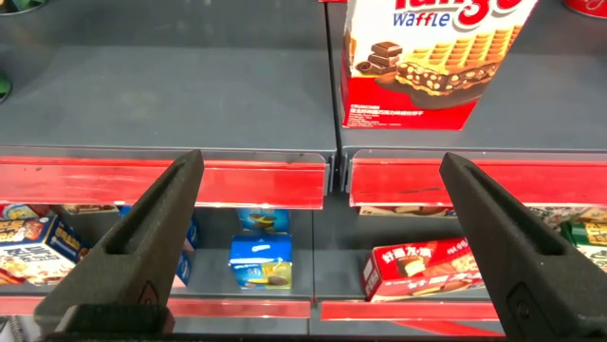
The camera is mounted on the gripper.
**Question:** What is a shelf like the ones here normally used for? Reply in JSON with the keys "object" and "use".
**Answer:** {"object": "shelf", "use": "storing and displaying products"}

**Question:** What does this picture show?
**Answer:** A robot gripper's two dark fingers are in front of grey store shelves with red edges, holding a few boxed snacks and other packages.

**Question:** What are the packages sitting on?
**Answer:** Grey shelves with red edge strips

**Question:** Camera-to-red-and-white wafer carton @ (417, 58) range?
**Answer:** Measured from the camera, the red-and-white wafer carton @ (417, 58) is 0.192 m away.

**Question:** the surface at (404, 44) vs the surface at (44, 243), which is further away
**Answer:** Of the surface at (404, 44) and the surface at (44, 243), the more distant from the viewpoint is the surface at (44, 243).

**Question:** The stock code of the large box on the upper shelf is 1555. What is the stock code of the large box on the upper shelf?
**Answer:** 1555

